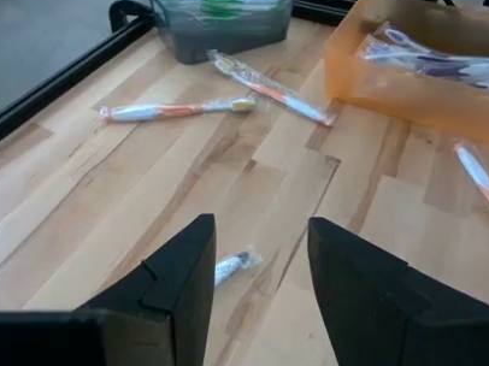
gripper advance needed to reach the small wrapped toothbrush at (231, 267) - 7.2 inches
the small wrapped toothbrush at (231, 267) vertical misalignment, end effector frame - down by 5.5 inches
